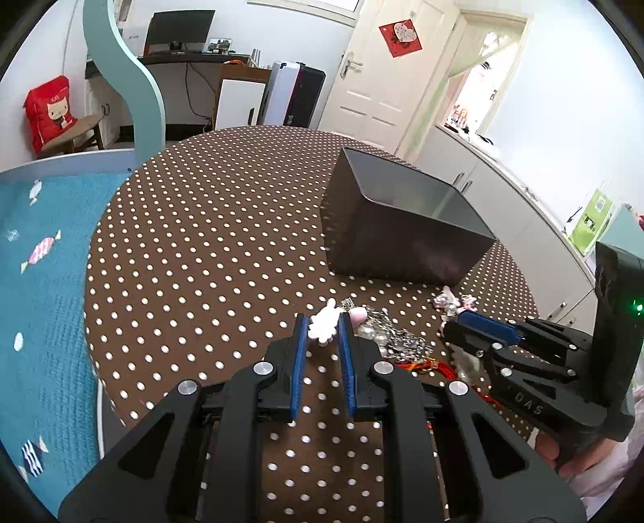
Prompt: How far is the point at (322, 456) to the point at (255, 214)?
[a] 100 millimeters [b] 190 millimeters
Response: [b] 190 millimeters

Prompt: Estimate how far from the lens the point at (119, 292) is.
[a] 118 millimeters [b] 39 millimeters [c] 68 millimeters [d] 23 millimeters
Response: [a] 118 millimeters

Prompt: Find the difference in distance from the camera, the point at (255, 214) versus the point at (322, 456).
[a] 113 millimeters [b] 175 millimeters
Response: [a] 113 millimeters

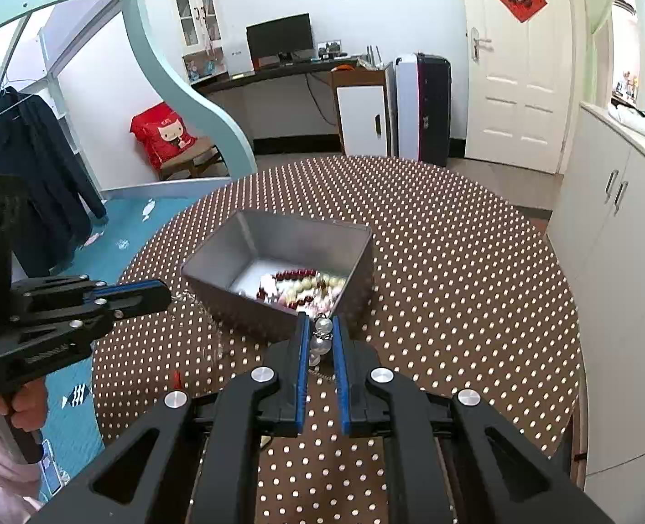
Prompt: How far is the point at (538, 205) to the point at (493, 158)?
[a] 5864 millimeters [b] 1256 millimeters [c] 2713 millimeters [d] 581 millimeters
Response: [d] 581 millimeters

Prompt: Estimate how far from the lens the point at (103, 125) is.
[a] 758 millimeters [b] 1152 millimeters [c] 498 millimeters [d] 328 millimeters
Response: [b] 1152 millimeters

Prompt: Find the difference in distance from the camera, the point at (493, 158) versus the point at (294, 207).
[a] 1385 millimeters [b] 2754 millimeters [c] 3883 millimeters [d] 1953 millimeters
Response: [a] 1385 millimeters

